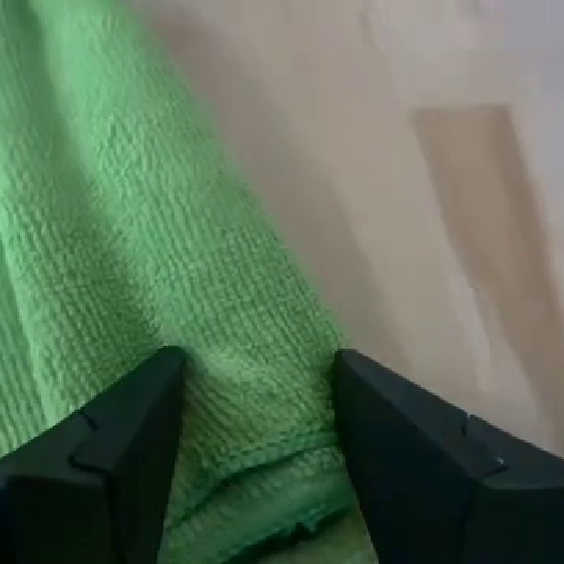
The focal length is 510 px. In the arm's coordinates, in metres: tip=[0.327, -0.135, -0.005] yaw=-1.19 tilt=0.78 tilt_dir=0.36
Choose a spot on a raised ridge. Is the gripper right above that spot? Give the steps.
Raised ridge: pixel (248, 411)
Going straight down, the gripper lands at: (267, 374)
Gap right in the picture ≈ -0.005 m
Gap up in the picture ≈ -0.009 m
Picture right, in the arm's axes = (cos(yaw), sin(yaw)) = (cos(-1.19), sin(-1.19)) = (0.372, -0.928)
Picture up, in the arm's axes = (-sin(yaw), cos(yaw)) = (0.928, 0.372)
Move = gap right × picture right + gap up × picture up = -0.005 × (0.372, -0.928) + (-0.009) × (0.928, 0.372) = (-0.010, 0.001) m
Target = tip + move = (0.327, -0.135) + (-0.010, 0.001) = (0.317, -0.134) m
Length of the move = √((-0.010)² + 0.001²) = 0.010 m
Lined up (within 0.02 m)? 0.010 < 0.02, so yes
